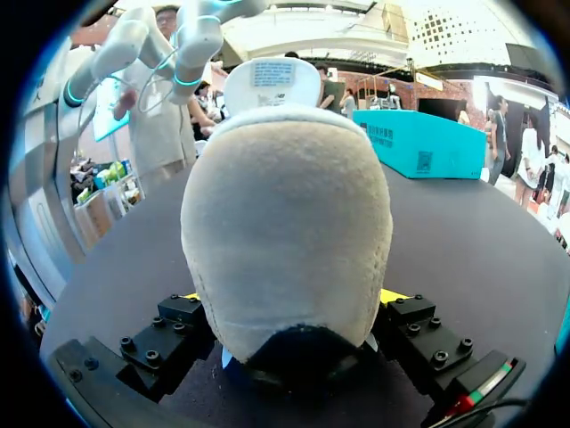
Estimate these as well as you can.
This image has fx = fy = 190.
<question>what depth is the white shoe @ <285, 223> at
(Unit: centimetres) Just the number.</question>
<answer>4.6</answer>
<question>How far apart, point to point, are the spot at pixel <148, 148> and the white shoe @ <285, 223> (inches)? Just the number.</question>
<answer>38.8</answer>
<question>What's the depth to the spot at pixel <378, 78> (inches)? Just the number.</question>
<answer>195.9</answer>
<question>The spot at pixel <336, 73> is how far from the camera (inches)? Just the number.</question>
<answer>205.5</answer>
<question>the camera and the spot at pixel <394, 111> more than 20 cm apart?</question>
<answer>Yes</answer>
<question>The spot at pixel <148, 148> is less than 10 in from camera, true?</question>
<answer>No</answer>
